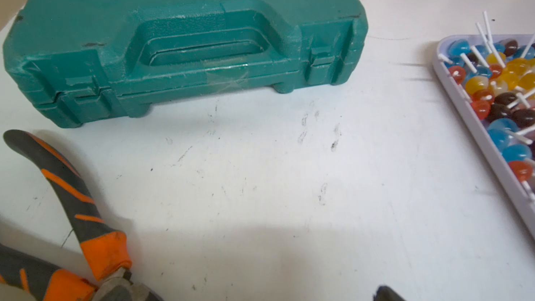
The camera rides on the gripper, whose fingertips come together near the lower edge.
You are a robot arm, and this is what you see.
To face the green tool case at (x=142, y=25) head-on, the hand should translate 76 mm left and 91 mm up.
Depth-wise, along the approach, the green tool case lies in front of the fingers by 126 mm.
